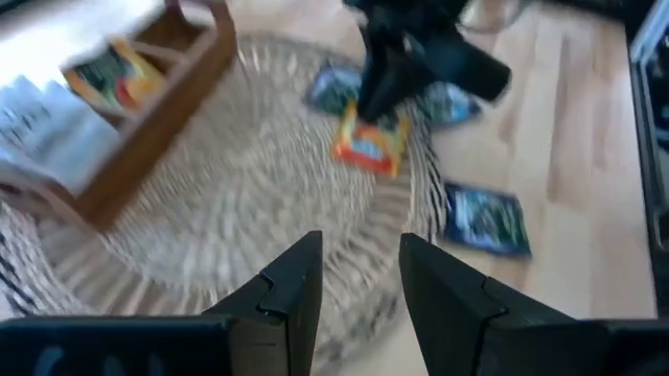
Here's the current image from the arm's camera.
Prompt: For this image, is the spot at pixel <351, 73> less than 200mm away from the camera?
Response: No.

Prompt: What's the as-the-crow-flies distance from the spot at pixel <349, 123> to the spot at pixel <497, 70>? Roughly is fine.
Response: Looks like 152mm.

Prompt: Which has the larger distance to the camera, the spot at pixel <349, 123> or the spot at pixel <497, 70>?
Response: The spot at pixel <349, 123>.

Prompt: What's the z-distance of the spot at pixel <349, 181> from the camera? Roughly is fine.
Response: Depth: 314mm.

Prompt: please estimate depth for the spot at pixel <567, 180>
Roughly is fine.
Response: Maybe 345mm.

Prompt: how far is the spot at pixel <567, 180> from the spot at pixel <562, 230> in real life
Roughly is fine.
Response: Somewhere around 65mm.

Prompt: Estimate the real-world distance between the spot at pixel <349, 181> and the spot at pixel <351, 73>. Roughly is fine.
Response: 149mm

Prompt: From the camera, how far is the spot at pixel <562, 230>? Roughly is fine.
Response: 311mm or so.

